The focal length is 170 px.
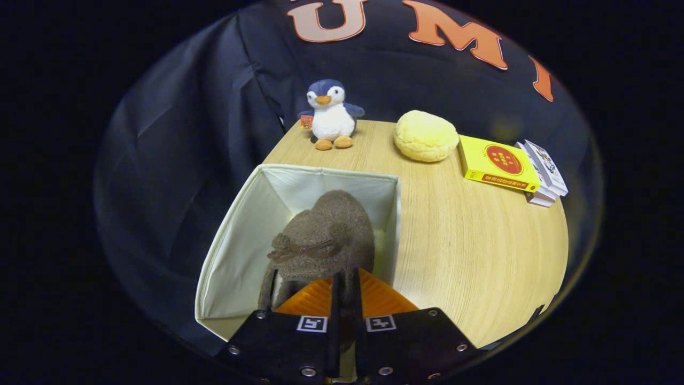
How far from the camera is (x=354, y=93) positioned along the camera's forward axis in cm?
57.7

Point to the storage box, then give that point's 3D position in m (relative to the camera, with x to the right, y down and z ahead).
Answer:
[235, 251], at (-0.144, 0.077, 0.184)

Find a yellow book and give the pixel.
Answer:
(497, 163)

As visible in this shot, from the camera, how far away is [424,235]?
311mm

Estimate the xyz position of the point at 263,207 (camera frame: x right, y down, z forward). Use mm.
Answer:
(-123, 12, 238)

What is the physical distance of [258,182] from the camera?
21.9cm

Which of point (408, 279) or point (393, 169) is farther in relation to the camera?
point (393, 169)

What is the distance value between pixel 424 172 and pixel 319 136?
29.9cm

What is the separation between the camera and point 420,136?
35.0 cm

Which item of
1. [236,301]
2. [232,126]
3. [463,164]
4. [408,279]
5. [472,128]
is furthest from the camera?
[232,126]

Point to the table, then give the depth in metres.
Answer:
[470, 240], 0.288 metres

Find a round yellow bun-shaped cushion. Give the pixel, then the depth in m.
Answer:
(426, 136), 0.345 m

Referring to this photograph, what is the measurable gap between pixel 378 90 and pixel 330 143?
34.0 centimetres

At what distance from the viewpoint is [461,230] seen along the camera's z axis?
306mm

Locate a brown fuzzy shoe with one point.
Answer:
(320,240)

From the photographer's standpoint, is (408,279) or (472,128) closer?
(408,279)

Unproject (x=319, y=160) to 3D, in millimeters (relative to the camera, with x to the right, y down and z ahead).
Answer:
(-77, -125, 465)

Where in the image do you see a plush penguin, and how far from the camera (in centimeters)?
(331,115), 41.0 centimeters

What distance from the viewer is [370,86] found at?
52.6 centimetres

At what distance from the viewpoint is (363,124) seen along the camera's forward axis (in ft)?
1.775

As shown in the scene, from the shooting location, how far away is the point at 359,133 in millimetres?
515

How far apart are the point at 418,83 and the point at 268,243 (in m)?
0.688

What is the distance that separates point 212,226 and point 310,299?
83.1 centimetres
